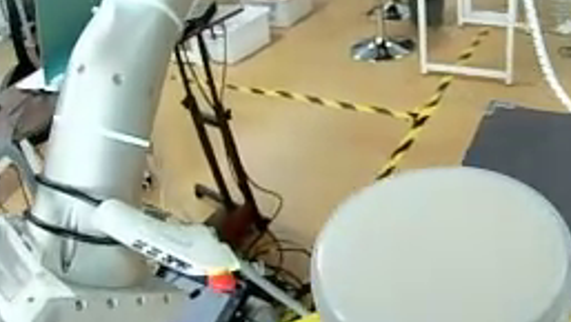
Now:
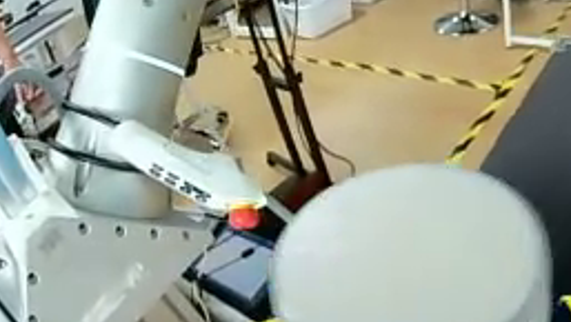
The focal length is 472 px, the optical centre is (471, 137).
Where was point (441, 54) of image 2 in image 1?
[358, 81]
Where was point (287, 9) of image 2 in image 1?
[207, 34]
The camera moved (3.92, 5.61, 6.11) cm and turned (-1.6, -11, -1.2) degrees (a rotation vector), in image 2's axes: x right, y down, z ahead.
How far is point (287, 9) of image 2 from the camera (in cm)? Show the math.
Match in image 1: (207, 34)
Lens distortion: too large to triangulate
Depth ≈ 254.3 cm
